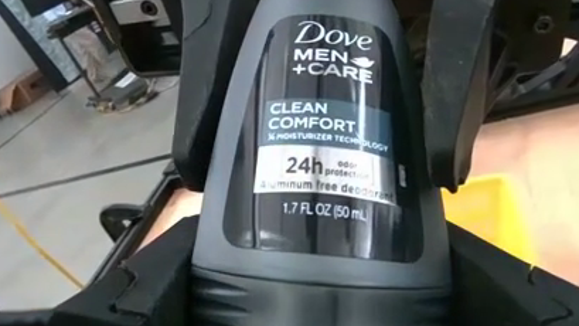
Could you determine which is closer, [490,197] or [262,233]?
[262,233]

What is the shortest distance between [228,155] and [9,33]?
20.851 ft

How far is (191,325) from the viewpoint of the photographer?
7.8 cm

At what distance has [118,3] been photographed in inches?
6.12

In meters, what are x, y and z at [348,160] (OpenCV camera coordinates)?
(0.010, 0.000, 0.076)

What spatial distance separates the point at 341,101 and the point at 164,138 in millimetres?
3329

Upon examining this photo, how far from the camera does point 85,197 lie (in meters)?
2.97

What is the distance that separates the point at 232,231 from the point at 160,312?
0.02m

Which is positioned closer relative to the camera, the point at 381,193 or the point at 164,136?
the point at 381,193

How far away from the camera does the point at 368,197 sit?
0.07m

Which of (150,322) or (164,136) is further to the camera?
(164,136)

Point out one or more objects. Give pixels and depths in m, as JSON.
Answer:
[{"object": "dark Dove deodorant bottle", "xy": [327, 128], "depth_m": 0.078}]

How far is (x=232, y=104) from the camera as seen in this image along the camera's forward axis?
0.09m

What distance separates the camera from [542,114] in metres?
0.48

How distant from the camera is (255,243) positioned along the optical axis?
7.3 centimetres

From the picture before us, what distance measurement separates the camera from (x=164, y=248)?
83 millimetres

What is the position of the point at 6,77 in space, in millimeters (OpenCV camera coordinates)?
(-3486, -1051, 5412)

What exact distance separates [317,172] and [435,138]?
0.81 inches
